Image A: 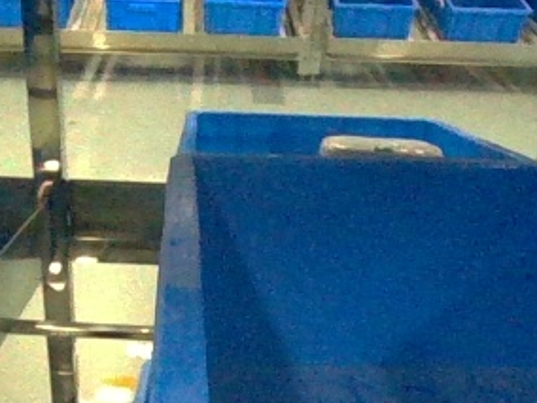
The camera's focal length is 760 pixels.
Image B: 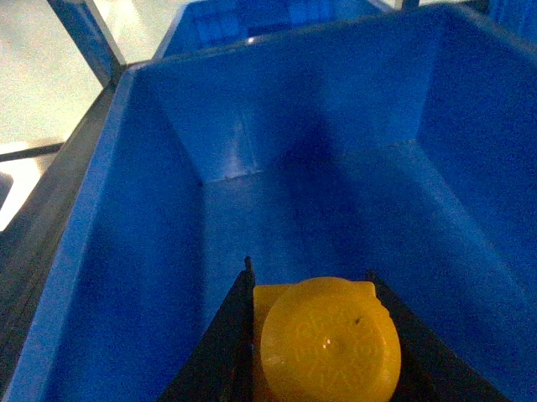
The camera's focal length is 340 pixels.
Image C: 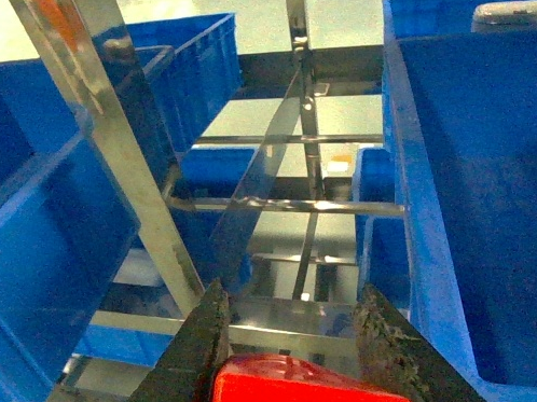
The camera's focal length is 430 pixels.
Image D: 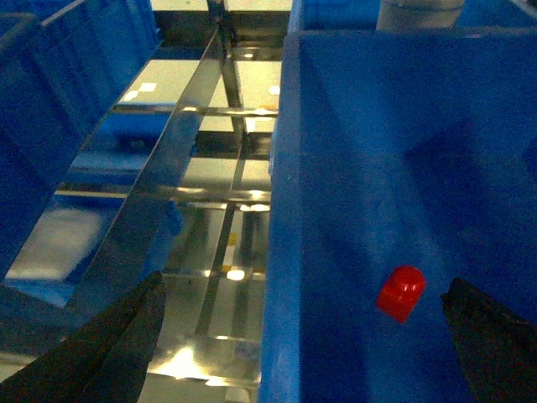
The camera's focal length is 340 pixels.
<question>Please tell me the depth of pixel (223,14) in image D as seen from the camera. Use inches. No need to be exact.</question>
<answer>about 29 inches</answer>
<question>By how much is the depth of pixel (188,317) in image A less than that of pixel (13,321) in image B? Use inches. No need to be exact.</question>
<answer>4 inches</answer>
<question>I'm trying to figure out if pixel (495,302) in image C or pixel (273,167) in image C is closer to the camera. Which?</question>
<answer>pixel (495,302) in image C</answer>
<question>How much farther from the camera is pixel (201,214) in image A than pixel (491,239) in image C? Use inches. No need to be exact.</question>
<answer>4 inches</answer>
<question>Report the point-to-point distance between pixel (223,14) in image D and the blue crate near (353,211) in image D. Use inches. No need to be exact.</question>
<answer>about 23 inches</answer>
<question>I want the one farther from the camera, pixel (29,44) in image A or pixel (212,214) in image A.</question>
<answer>pixel (29,44) in image A</answer>
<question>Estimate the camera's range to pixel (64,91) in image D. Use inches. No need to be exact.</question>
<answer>about 19 inches</answer>
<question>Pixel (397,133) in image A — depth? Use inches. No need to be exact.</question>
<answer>about 39 inches</answer>
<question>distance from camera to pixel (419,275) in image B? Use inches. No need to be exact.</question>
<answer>about 13 inches</answer>
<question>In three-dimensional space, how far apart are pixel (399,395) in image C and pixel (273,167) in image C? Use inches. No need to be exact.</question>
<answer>about 26 inches</answer>
